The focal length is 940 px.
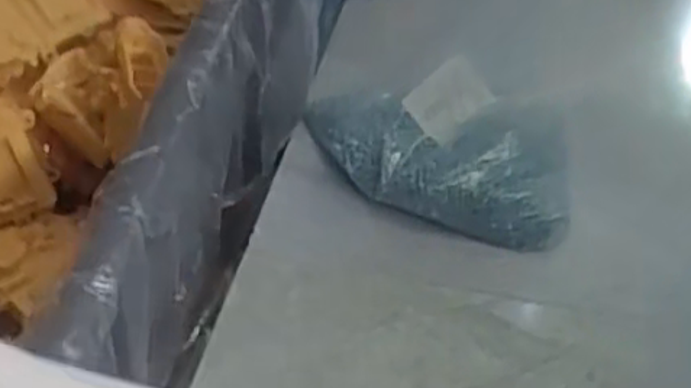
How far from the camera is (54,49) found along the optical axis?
0.60 metres

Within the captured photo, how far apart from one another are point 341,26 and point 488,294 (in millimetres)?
363

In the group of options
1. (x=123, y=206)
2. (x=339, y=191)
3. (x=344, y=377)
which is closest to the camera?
(x=123, y=206)

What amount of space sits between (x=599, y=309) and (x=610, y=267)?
0.04 m

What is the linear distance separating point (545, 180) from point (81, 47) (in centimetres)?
29.9

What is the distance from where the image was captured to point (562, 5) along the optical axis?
96.8cm

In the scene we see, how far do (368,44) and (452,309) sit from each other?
0.38 metres

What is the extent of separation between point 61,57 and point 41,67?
0.02m

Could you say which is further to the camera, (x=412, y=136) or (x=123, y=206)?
(x=412, y=136)

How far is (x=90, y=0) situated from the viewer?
626 millimetres

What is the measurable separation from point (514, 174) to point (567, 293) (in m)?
0.08

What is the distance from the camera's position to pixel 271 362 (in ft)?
1.65

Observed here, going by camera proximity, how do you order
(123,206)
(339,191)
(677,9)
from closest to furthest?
(123,206) < (339,191) < (677,9)

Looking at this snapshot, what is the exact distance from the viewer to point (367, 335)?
0.52 metres

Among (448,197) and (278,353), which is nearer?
(278,353)

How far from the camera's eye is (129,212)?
1.266ft

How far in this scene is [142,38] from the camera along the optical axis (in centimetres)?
53.1

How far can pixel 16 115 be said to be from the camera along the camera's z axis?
52.3 cm

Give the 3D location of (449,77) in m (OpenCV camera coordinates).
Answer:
(0.066, -0.073, 0.592)

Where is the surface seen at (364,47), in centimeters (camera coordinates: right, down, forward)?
(1.8, -13.2, 86.8)

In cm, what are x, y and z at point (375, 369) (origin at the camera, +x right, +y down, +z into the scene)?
(1.6, 9.4, 49.5)

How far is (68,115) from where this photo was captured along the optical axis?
1.877ft

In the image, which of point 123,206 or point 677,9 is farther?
point 677,9
